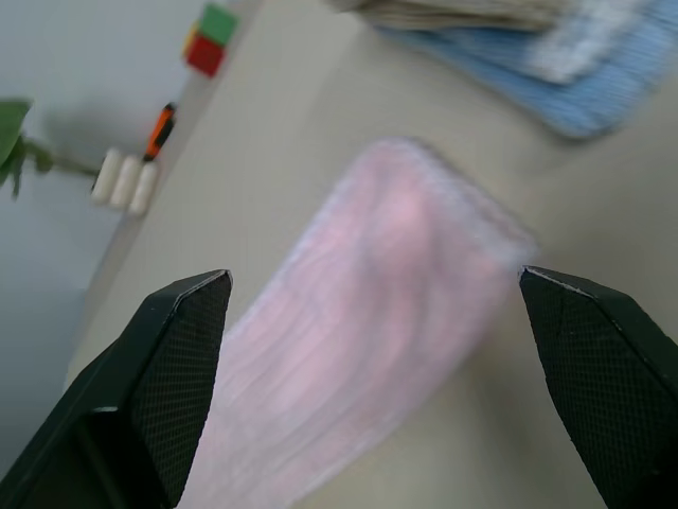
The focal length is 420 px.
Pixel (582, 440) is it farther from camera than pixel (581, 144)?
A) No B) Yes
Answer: A
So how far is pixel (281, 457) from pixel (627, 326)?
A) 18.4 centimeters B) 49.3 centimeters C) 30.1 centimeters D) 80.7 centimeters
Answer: A
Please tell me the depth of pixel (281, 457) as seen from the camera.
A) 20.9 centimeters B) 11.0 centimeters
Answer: A
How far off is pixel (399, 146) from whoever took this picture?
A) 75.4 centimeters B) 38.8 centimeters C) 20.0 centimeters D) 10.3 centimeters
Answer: C
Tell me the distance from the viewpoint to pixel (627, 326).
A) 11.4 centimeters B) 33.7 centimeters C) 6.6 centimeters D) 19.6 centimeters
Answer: C
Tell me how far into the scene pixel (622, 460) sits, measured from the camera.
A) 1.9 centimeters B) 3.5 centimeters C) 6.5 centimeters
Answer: C
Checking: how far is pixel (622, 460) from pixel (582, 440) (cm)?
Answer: 1.0 centimeters
